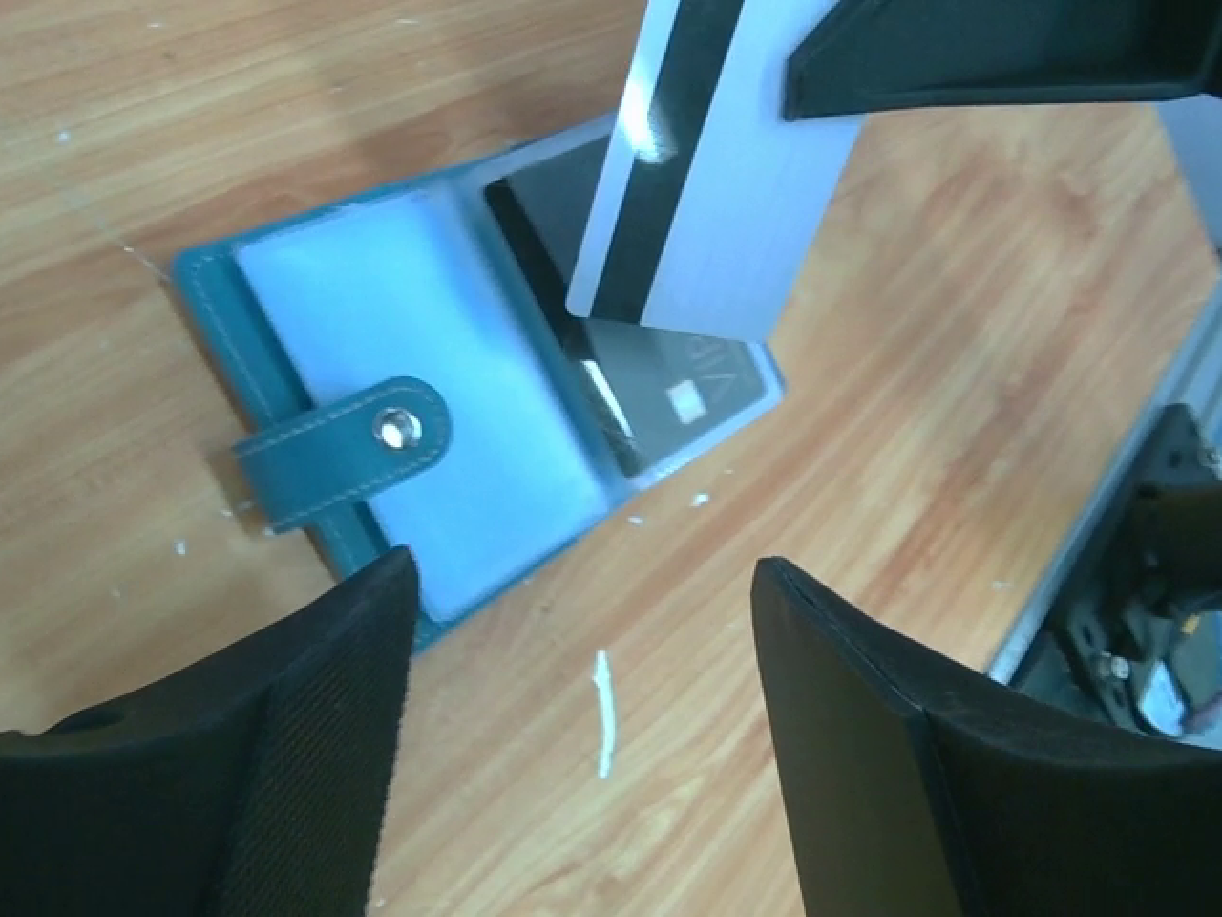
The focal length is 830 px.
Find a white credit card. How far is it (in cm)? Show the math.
Location: (722, 172)
Edges: (611, 131), (830, 192)
Size in pixels = sqrt((830 - 611)^2 + (192 - 131)^2) = 227 px
Real size ≈ 5.1 cm
Depth = focal length * real size / size in pixels = 830 * 5.1 / 227 = 18.6 cm
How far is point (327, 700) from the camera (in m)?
0.10
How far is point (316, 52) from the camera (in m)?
0.21
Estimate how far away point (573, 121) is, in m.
0.25
